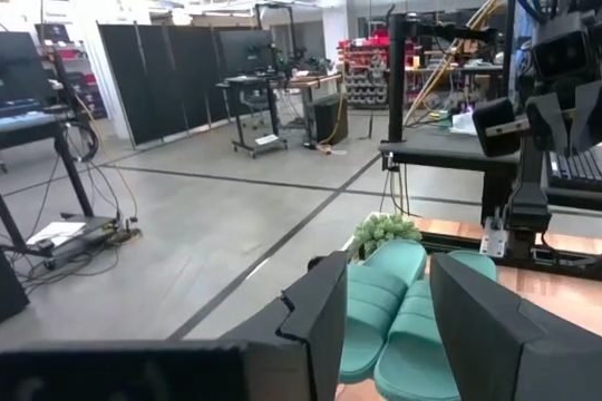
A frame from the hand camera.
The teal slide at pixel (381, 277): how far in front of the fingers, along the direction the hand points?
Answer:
approximately 10.4 in
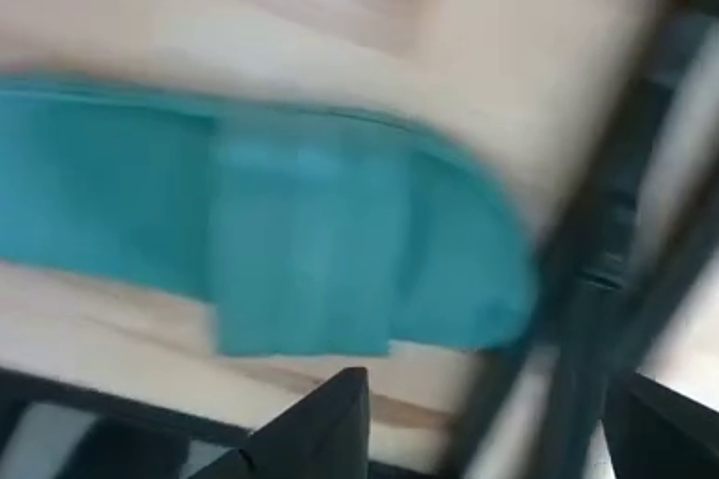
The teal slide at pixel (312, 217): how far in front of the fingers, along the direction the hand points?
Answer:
approximately 4.8 in
